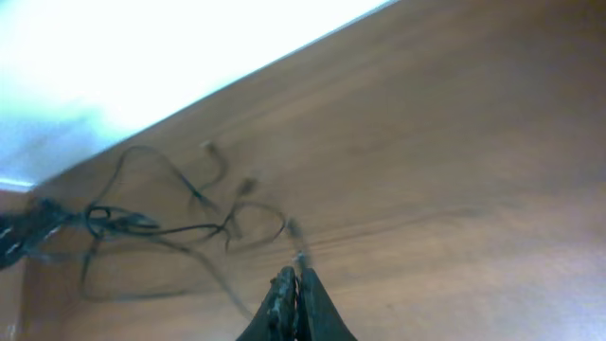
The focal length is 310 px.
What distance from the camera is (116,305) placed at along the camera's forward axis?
0.705 metres

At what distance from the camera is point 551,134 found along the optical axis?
1.388 ft

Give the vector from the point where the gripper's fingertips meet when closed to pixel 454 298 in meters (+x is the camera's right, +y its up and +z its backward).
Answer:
(0.217, -0.146, -0.332)

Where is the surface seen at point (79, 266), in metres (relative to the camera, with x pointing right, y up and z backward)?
(-0.580, -0.253, -0.797)

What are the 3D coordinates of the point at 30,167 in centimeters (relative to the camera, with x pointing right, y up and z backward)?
(-77.1, 0.8, -87.0)

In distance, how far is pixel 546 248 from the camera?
1.300 feet

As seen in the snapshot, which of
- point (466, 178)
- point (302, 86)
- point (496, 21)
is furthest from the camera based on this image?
point (302, 86)

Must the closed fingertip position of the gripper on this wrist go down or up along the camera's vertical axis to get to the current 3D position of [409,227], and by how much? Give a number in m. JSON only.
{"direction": "down", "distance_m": 0.055}

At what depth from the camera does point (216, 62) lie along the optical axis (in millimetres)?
645

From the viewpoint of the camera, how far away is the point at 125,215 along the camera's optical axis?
30.11 inches

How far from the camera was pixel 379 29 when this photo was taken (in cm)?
57.8

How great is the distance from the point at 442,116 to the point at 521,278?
0.253 meters

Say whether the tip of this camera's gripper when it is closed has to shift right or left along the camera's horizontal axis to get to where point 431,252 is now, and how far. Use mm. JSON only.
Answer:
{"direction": "right", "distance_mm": 194}

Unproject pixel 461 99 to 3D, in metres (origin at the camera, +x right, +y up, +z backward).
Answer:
(0.256, 0.111, -0.485)

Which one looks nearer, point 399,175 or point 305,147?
point 399,175

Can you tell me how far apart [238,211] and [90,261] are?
0.469 metres

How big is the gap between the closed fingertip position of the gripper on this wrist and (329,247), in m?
0.440

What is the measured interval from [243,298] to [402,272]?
0.293m

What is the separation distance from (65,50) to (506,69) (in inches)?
29.17

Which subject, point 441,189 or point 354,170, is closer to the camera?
point 441,189

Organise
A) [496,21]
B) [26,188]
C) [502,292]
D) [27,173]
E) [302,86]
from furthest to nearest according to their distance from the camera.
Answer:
[26,188]
[27,173]
[302,86]
[496,21]
[502,292]

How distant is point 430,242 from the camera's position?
457mm

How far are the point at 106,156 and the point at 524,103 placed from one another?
96.6 cm

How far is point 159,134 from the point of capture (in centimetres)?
78.0

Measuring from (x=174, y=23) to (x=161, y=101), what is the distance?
0.239 meters

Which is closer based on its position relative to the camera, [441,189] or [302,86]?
[441,189]

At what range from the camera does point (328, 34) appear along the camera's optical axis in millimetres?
626
